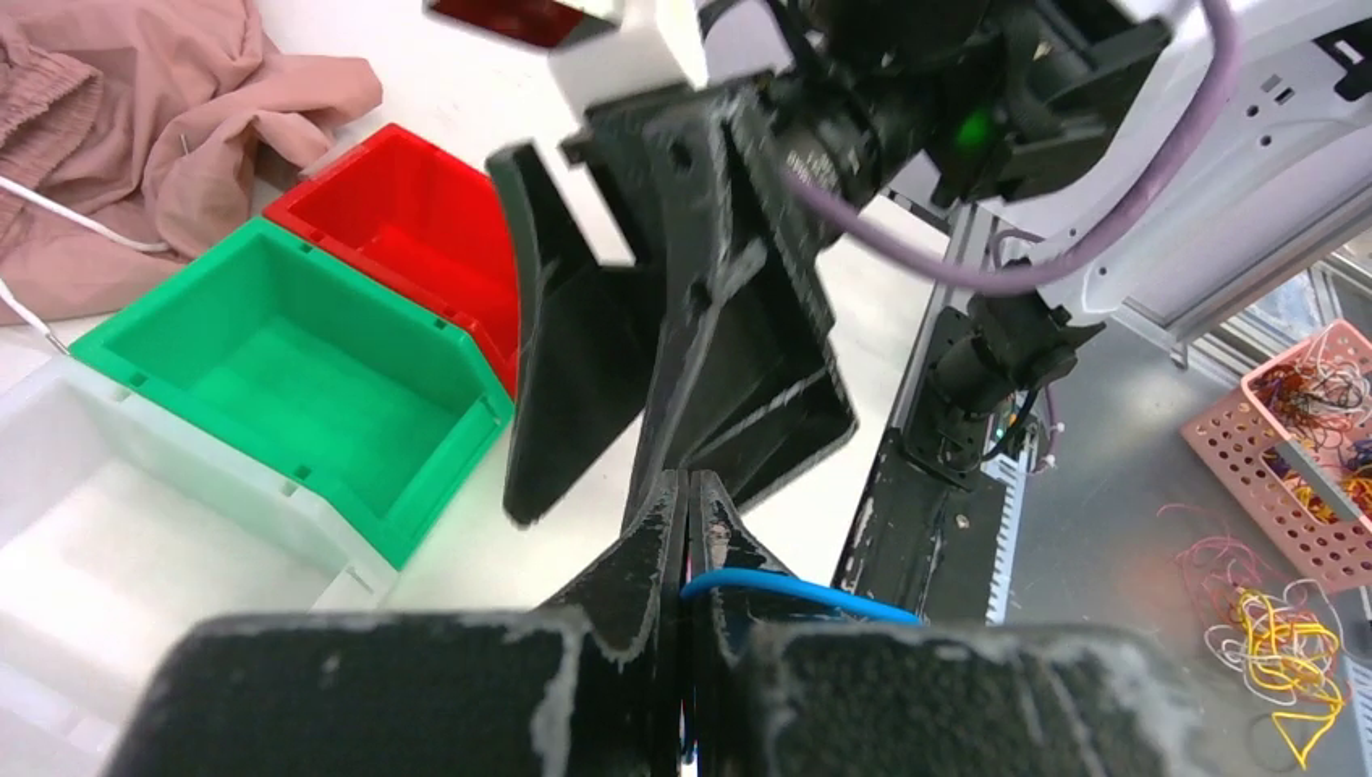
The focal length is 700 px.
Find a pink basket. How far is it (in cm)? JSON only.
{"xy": [1236, 429], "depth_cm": 66.2}
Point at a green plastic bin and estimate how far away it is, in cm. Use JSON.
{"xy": [283, 352], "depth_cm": 43.8}
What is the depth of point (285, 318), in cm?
44.2
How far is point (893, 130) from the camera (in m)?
0.232
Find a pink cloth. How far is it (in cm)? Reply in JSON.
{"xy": [149, 84], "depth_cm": 44.1}
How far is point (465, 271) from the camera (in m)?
0.518
